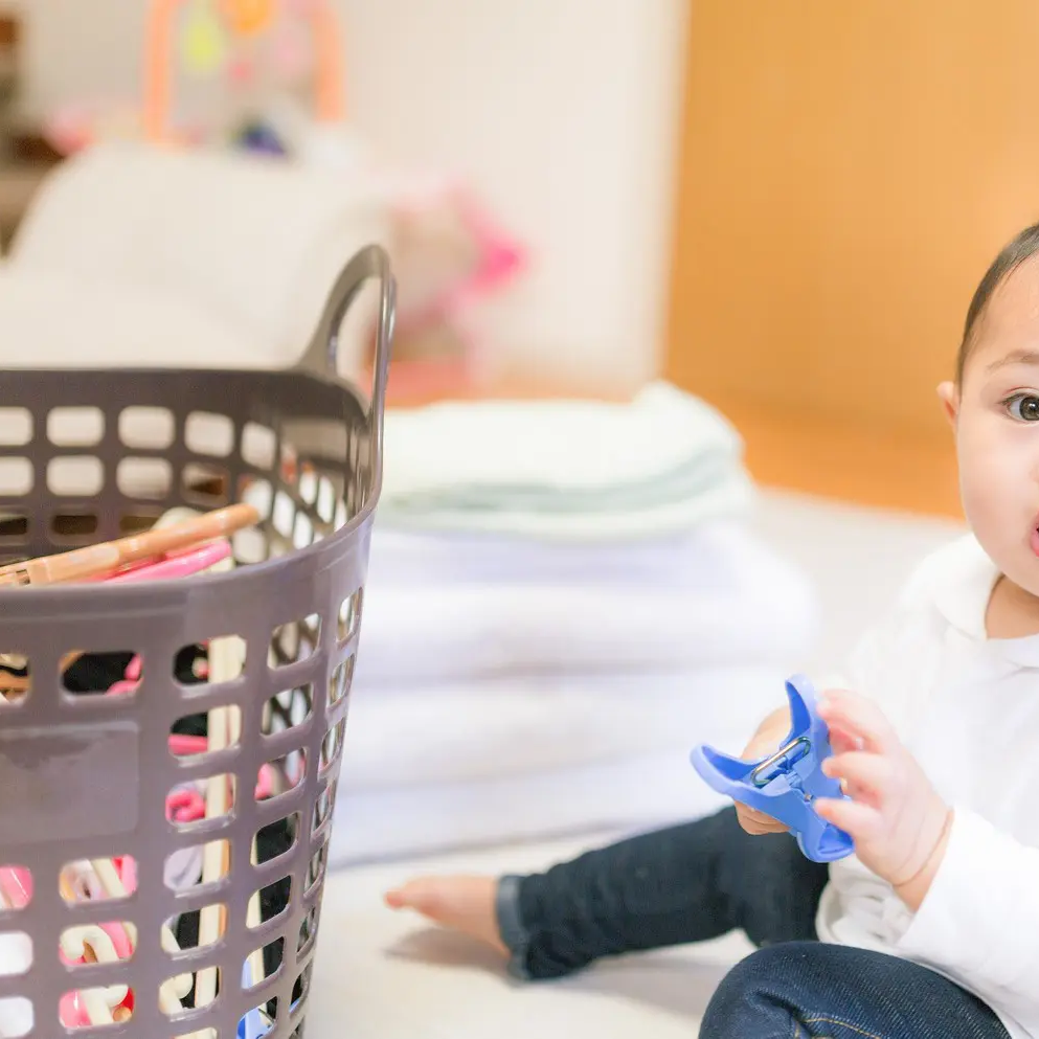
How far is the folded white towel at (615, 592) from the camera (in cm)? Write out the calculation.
Opposite edges: (363, 610), (816, 598)
Real size ~ 32.2 cm
Size in the image = sqrt((816 - 363)**2 + (610 - 598)**2) = 453 px
Focal length ~ 1460 px
Depth = focal length * real size / size in the image = 1460 * 32.2 / 453 = 103.8 cm
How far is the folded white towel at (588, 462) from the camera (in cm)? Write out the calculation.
Opposite edges: (384, 486), (743, 451)
Real size ~ 26.1 cm
Size in the image = sqrt((743 - 384)**2 + (486 - 451)**2) = 361 px
Depth = focal length * real size / size in the image = 1460 * 26.1 / 361 = 105.6 cm
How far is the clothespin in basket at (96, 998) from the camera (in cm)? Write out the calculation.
Opposite edges: (94, 925), (94, 1026)
Real size ~ 4.8 cm
Size in the image = 1026 - 925 = 101 px
Depth = focal length * real size / size in the image = 1460 * 4.8 / 101 = 69.4 cm
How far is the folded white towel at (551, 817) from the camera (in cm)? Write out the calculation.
Opposite edges: (329, 844), (717, 794)
Real size ~ 28.6 cm
Size in the image = sqrt((717 - 329)**2 + (844 - 794)**2) = 391 px
Depth = focal length * real size / size in the image = 1460 * 28.6 / 391 = 106.8 cm
